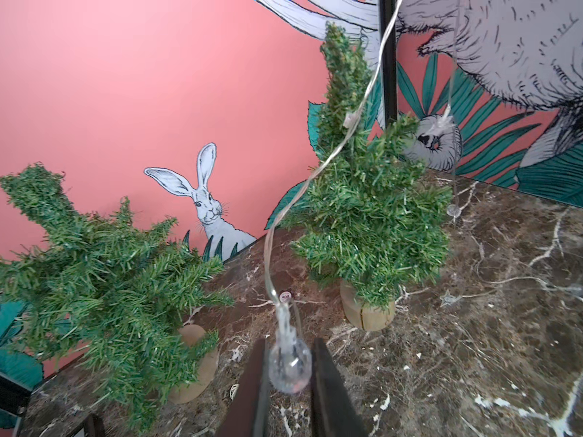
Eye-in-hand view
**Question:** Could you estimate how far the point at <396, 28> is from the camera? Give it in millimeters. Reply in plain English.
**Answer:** Along the camera's viewing axis, the point at <396, 28> is 704 mm out.

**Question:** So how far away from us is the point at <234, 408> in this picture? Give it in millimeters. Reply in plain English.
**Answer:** The z-distance from the camera to the point at <234, 408> is 61 mm.

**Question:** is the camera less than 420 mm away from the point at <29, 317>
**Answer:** Yes.

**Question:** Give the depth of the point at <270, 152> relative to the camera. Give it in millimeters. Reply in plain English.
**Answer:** The depth of the point at <270, 152> is 679 mm.

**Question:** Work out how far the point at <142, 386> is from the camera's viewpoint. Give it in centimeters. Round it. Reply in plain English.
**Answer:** In this image, the depth of the point at <142, 386> is roughly 32 cm.

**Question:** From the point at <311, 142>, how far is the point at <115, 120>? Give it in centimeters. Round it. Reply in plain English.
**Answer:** The estimated distance from the point at <115, 120> to the point at <311, 142> is 49 cm.

